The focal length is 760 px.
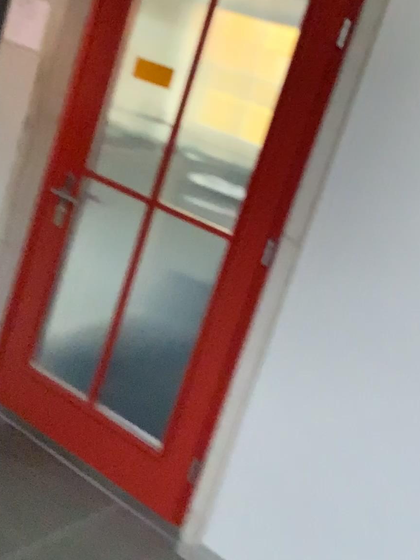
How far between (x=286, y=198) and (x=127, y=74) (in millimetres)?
860

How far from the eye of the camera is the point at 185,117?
277 cm

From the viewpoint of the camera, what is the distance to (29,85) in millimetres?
3117

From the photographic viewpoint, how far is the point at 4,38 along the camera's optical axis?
3.19m

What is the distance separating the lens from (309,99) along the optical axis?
99.9 inches

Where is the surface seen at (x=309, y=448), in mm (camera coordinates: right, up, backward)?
(324, -549, -2529)

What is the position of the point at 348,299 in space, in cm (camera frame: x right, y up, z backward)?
(44, -6, -243)

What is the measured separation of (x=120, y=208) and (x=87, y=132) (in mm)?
354

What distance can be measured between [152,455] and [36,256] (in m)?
0.96

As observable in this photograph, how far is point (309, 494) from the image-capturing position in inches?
99.9

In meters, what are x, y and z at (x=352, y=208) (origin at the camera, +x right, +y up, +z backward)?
(0.45, 0.23, -2.41)

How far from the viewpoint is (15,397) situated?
10.9ft

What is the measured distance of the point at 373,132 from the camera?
2352 mm

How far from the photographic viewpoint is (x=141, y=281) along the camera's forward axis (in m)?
2.95

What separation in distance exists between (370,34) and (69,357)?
183cm

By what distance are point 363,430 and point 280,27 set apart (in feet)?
4.52

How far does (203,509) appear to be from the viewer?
275cm
